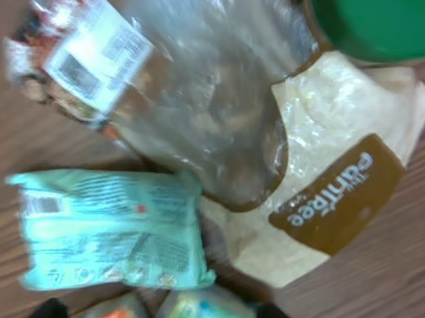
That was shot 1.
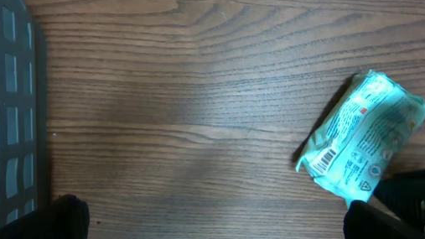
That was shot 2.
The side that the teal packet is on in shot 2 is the right.
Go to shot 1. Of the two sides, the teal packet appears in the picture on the left.
